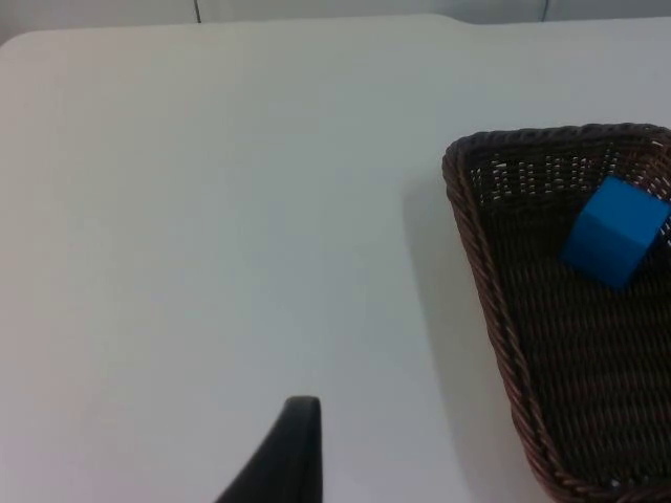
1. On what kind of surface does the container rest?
A plain white tabletop
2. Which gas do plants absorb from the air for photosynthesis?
Carbon dioxide
3. In the actual world, the basket at [493, 263] is how far from the point at [574, 386]? Tell me briefly.
That's roughly 0.099 m.
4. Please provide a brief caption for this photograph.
Blue block in a dark woven basket
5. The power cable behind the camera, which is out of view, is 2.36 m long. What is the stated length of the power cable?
The power cable is stated to be 2.36 m long.
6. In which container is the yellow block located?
The block in the basket is blue, not yellow.
